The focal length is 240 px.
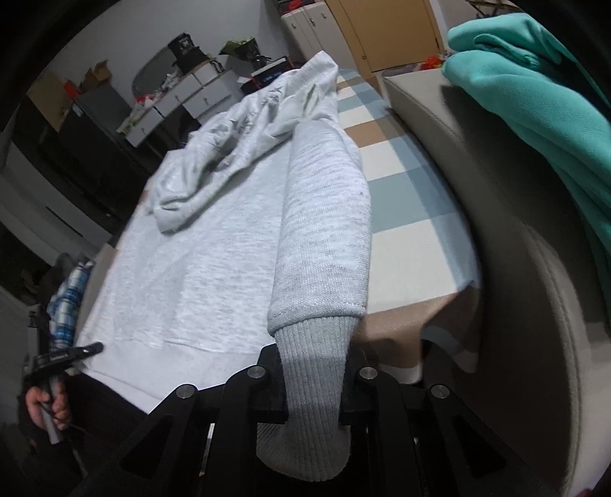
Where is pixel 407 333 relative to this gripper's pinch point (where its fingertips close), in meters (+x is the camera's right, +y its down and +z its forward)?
(0.060, 0.009, 0.013)

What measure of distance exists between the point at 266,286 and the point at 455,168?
18.6 cm

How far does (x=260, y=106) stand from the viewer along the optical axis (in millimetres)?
370

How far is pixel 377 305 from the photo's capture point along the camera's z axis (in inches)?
6.21

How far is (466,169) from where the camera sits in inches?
5.46

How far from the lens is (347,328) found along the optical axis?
0.099 m

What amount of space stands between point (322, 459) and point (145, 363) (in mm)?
242

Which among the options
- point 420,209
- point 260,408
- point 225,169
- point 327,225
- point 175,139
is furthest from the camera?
point 175,139

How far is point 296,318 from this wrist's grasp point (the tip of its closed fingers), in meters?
0.034

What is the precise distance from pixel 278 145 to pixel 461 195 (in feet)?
0.853

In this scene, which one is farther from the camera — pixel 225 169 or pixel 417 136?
pixel 225 169

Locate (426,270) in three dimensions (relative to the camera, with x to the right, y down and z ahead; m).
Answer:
(0.080, 0.004, 0.155)

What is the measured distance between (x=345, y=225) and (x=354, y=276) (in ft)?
0.107

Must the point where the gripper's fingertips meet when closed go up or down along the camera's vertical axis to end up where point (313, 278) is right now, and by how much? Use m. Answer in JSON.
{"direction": "up", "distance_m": 0.030}

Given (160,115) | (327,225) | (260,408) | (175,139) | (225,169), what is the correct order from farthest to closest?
1. (175,139)
2. (160,115)
3. (225,169)
4. (327,225)
5. (260,408)

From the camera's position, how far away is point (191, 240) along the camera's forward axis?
0.279 metres

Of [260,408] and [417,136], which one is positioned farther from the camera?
[417,136]

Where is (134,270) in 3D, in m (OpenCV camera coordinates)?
(-0.315, 0.010, 0.322)

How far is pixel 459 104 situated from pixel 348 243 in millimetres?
188

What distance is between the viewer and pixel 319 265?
0.115 metres

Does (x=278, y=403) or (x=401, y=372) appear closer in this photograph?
(x=278, y=403)

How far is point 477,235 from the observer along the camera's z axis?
0.505ft

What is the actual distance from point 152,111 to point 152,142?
0.383m

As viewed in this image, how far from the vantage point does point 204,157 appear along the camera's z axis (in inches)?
11.97

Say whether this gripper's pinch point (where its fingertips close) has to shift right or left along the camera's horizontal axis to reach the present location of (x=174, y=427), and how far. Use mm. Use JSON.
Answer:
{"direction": "left", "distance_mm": 43}

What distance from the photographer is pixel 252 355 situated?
0.162 m

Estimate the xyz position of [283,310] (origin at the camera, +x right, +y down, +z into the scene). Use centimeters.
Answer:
(-1.4, 2.0, 10.4)
